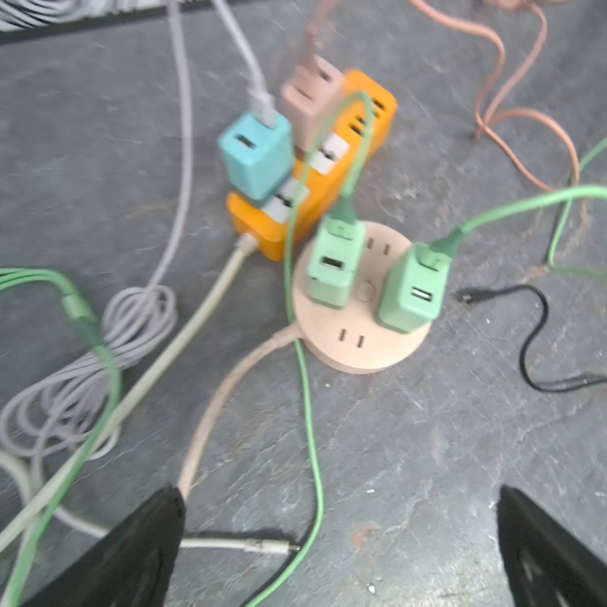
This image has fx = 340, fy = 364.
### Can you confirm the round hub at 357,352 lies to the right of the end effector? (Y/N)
Y

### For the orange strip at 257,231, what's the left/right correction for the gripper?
left by 5.4 centimeters

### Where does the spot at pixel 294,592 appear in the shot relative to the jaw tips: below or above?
below

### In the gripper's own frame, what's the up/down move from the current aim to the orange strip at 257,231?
up by 2.7 centimeters

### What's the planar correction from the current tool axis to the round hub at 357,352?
right by 1.4 centimeters, then down by 3.6 centimeters

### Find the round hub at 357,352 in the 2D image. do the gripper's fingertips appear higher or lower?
lower

